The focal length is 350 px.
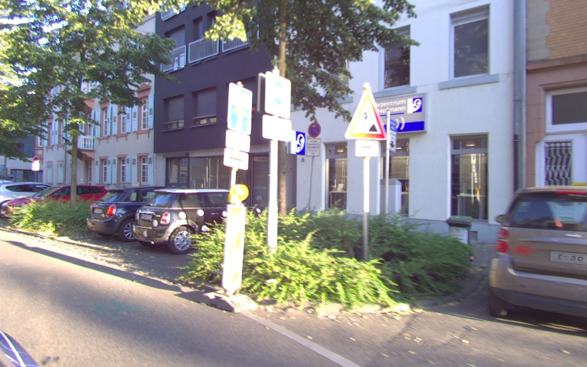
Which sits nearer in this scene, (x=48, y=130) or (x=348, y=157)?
(x=348, y=157)

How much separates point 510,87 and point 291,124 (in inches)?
262

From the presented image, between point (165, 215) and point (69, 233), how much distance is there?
4.90m

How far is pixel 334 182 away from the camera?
14.6 meters

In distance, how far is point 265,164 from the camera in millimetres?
16483

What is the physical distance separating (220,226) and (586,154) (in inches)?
338

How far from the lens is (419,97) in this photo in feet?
33.6

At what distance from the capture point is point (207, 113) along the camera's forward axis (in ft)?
54.3

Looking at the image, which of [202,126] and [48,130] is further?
[48,130]

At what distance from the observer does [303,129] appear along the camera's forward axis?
13117mm

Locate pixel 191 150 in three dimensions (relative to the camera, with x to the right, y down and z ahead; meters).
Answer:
(-5.01, -1.57, 17.08)

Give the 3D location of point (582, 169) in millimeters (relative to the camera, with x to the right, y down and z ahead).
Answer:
(6859, -321, 8326)

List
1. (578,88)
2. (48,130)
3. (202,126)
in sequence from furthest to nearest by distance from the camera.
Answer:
1. (48,130)
2. (202,126)
3. (578,88)

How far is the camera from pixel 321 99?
7.26 meters

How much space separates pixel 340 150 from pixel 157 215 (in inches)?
275

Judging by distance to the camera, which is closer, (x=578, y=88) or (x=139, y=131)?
(x=578, y=88)

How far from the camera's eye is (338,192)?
41.5 feet

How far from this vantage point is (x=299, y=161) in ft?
43.1

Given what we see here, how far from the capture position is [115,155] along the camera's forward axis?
72.8 ft

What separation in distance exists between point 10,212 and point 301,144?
11.9 meters

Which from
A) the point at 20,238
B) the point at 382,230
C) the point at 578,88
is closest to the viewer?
the point at 382,230

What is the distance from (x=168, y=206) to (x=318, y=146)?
3988mm

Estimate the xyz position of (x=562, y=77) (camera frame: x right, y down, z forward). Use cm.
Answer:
(650, -250, 843)
